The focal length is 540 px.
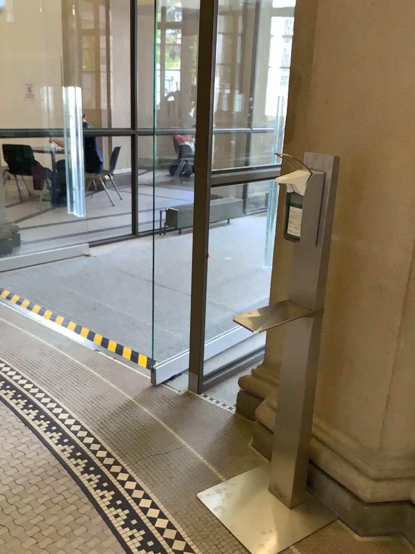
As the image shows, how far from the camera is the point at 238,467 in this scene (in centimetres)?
230

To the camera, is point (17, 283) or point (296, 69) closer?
point (296, 69)

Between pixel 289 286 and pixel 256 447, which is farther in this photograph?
pixel 256 447

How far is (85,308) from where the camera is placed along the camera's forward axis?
396 cm

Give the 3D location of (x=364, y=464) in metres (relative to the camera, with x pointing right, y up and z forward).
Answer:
(0.59, -0.70, 1.99)

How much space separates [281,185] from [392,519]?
1.30 meters

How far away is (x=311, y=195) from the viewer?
1.71m

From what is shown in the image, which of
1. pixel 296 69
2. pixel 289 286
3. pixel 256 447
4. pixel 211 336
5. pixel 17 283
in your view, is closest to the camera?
pixel 289 286

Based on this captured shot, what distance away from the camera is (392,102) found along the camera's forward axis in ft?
5.60

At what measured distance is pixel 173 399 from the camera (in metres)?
2.85

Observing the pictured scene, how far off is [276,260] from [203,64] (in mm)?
953

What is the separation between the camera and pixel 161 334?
363 cm

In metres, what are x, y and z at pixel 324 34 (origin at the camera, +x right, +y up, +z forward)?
(0.41, 0.84, 1.89)

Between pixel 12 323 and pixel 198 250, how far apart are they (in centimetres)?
169

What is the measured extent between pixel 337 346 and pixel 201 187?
3.26ft

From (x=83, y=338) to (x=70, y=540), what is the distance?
170 centimetres

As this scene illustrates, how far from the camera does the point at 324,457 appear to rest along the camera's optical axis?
83.0 inches

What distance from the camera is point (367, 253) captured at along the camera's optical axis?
1.88 meters

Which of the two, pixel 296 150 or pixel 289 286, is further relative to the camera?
pixel 296 150

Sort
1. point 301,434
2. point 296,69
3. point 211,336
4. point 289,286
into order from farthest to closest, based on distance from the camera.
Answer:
point 211,336 → point 296,69 → point 301,434 → point 289,286

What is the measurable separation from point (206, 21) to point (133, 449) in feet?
6.26

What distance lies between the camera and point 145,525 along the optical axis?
77.6 inches

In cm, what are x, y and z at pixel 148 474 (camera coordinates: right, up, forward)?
(-25, -83, 224)
